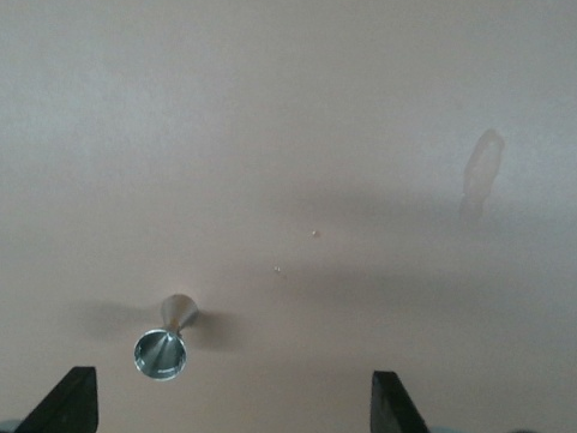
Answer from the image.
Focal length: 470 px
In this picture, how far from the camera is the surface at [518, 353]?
57.5 cm.

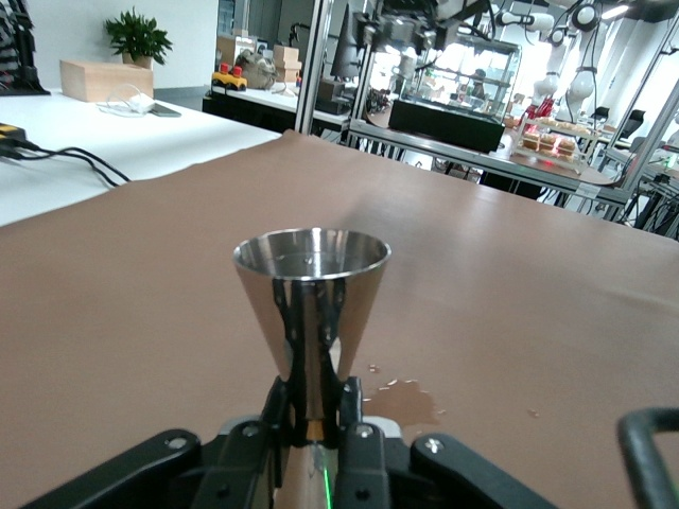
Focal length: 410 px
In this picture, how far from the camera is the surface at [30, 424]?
27.7 cm.

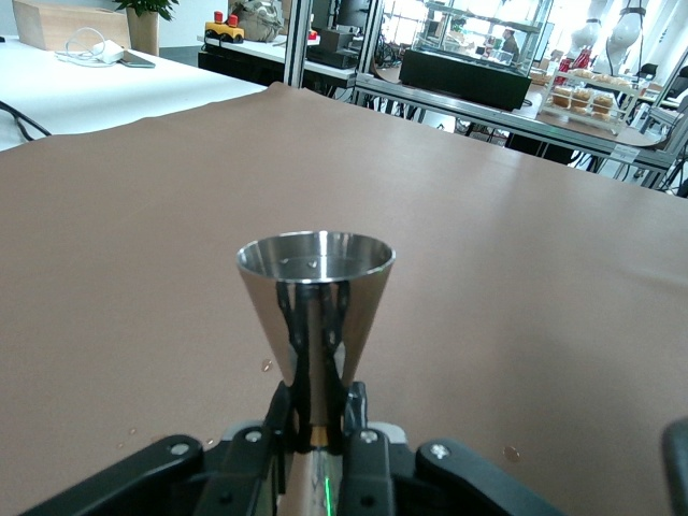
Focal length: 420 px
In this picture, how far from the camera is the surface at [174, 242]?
41.5 cm.

